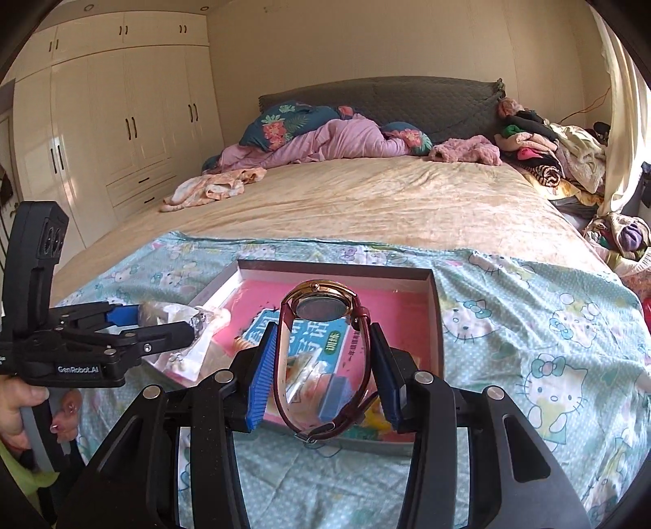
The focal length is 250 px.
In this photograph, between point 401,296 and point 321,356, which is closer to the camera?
point 321,356

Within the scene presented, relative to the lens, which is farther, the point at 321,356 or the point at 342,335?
the point at 342,335

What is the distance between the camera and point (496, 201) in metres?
0.602

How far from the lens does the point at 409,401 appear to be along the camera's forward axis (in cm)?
7.0

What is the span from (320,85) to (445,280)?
2.180 m

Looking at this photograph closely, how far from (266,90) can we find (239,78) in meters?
0.425

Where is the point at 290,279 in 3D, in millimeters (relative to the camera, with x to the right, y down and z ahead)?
(-50, 18, 369)

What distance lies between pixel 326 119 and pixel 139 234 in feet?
4.090

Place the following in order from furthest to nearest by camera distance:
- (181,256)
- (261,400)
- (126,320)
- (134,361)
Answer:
1. (181,256)
2. (126,320)
3. (134,361)
4. (261,400)

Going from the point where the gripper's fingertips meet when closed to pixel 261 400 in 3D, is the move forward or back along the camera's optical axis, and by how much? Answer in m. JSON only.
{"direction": "back", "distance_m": 0.052}

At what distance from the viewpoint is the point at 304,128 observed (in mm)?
1312

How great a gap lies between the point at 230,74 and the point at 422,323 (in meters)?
3.064

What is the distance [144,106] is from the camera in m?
1.488

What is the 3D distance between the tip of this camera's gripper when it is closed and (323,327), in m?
0.158

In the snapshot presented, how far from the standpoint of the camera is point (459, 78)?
1.350 m

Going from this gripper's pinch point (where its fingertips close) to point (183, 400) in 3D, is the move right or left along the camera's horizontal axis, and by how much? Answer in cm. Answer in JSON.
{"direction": "left", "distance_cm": 4.9}

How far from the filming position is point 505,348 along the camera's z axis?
0.674 feet

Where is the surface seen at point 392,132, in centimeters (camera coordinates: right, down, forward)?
(40.7, -79.4, 127.9)

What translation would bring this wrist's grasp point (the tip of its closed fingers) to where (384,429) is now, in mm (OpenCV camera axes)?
(49, 98, 42)

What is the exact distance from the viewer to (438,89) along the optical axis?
1.375 metres

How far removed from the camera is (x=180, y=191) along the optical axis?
3.256 feet

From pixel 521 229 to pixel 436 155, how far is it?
864 millimetres

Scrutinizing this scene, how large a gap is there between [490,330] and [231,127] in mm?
3039

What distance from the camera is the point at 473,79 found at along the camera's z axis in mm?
1295

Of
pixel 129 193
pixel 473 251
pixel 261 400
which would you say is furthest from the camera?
pixel 129 193

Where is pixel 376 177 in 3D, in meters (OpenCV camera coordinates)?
(0.197, -0.333, 0.875)

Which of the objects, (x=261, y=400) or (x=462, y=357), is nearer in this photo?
(x=261, y=400)
